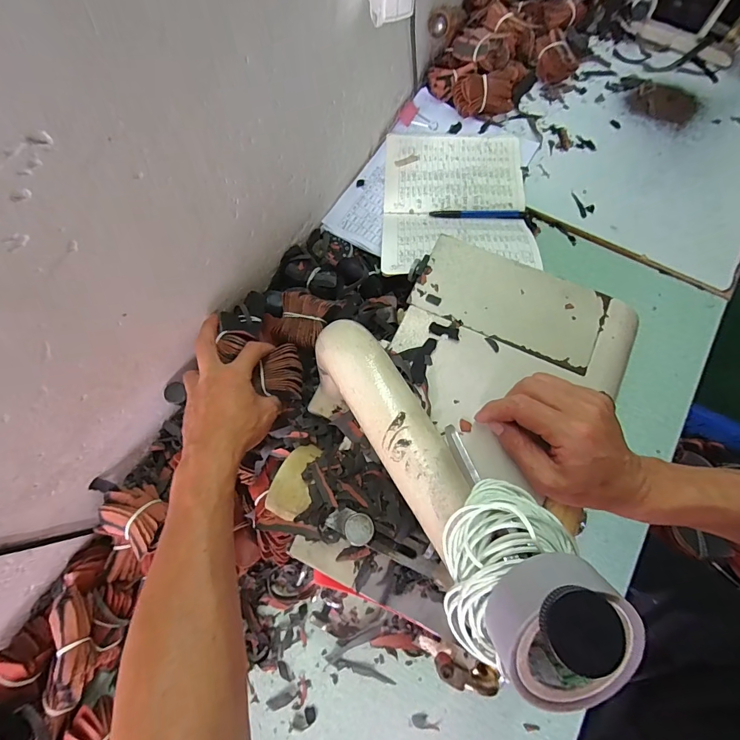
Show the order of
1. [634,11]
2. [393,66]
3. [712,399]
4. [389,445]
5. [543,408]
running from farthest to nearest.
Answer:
[712,399]
[634,11]
[393,66]
[543,408]
[389,445]

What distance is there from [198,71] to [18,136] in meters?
0.131

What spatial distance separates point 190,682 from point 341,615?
0.813ft

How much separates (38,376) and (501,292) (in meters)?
0.396

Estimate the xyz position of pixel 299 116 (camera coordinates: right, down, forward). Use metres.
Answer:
(-0.073, -0.264, 0.409)

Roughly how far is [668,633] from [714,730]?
0.080 m

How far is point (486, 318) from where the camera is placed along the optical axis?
1.260 ft

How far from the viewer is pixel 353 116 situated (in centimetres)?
50.6

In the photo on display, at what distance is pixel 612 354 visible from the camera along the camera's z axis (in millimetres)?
370

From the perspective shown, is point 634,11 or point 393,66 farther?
point 634,11

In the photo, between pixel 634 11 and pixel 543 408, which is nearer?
pixel 543 408

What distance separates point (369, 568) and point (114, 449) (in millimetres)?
290

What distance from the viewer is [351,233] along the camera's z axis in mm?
568

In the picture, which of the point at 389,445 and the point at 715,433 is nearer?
the point at 389,445

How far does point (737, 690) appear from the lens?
379 mm

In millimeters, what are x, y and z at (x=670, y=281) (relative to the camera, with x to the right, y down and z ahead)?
(414, -121, 541)

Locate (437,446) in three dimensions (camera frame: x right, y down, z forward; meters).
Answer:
(0.040, 0.045, 0.232)

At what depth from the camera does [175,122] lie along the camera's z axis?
0.931 ft

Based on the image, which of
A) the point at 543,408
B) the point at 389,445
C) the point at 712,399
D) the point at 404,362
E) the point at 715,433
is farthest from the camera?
the point at 712,399

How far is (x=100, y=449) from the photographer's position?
0.388 m

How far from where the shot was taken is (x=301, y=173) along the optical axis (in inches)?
18.35

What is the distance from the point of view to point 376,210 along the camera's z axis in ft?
1.913

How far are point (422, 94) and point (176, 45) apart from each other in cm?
48.1
